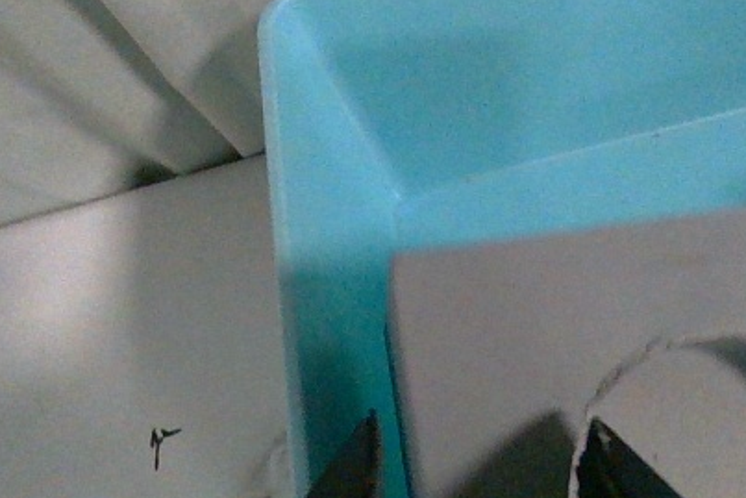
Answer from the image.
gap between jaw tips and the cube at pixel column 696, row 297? Straight-line range from the fingertips to the cube at pixel column 696, row 297: 4.1 cm.
